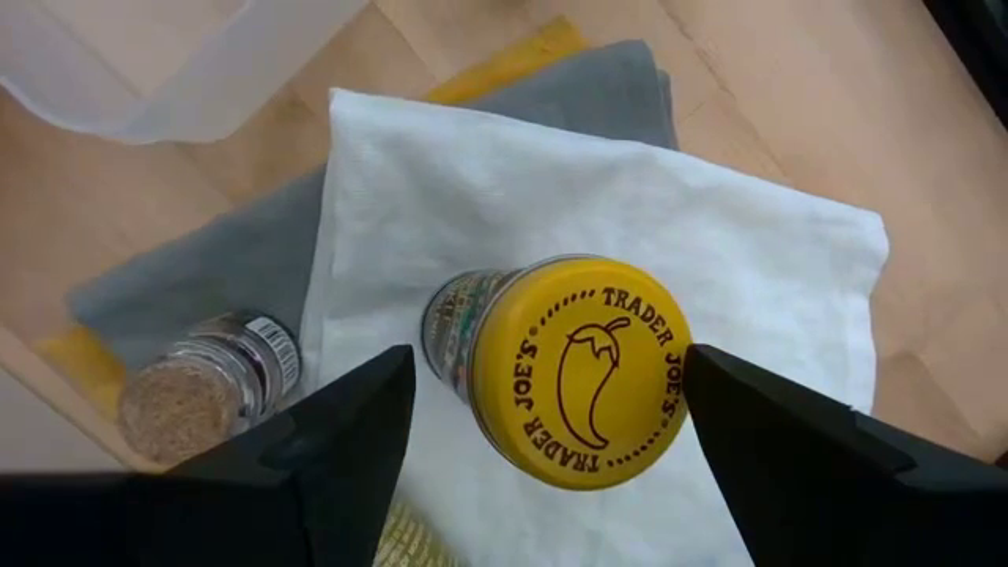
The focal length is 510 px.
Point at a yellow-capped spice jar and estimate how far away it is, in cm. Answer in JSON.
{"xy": [591, 370], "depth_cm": 9.6}
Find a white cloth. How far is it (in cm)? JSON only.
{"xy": [471, 174], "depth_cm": 18.9}
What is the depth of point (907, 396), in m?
0.244
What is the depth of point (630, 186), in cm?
20.3
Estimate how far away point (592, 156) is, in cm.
19.6
